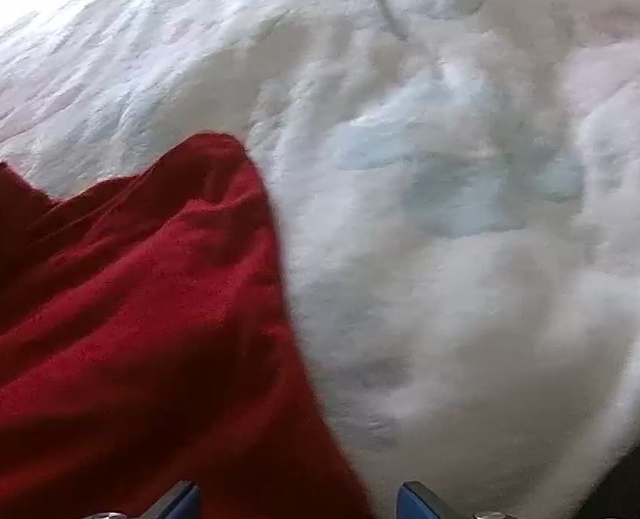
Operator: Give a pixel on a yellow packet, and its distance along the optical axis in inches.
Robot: not in this picture
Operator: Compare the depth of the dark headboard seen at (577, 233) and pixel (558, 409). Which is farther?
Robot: not found
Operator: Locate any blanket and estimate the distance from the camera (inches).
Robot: (521, 157), 10 inches
